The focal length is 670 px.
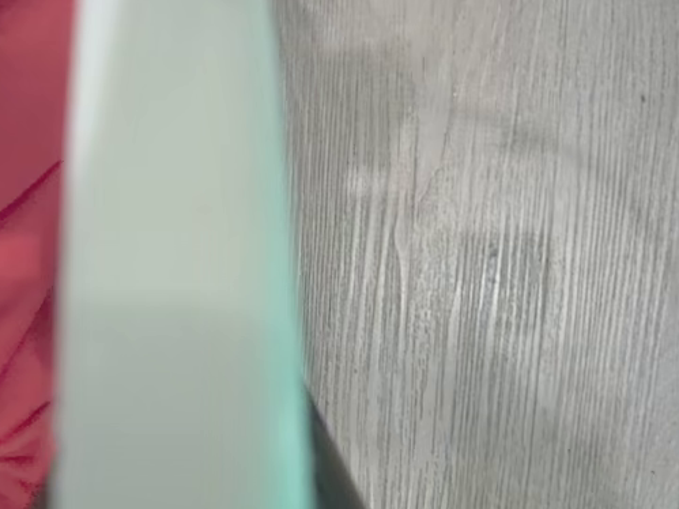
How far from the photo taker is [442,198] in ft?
1.043

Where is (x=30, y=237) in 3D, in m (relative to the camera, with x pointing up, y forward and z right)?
(0.003, 0.124, -0.061)

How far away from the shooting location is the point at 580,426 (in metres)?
0.332

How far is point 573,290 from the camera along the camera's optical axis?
327 millimetres

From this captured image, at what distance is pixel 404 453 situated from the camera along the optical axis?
1.059ft

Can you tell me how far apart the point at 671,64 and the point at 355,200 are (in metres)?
0.148

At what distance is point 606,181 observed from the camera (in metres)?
0.323

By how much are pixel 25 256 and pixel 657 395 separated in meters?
0.295

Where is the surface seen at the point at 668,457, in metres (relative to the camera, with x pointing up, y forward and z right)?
(-0.088, 0.338, 0.141)

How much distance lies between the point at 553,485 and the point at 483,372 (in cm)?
5.8

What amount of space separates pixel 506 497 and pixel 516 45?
7.91 inches

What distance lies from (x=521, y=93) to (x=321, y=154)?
91 mm

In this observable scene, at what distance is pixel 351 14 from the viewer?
306 mm

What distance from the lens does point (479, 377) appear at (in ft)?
1.067

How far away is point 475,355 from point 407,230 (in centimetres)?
6.3

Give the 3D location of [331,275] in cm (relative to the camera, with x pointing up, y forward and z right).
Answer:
(-0.9, 31.6, -0.5)

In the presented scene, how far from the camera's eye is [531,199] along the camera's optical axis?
0.321m

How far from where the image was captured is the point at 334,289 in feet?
1.039
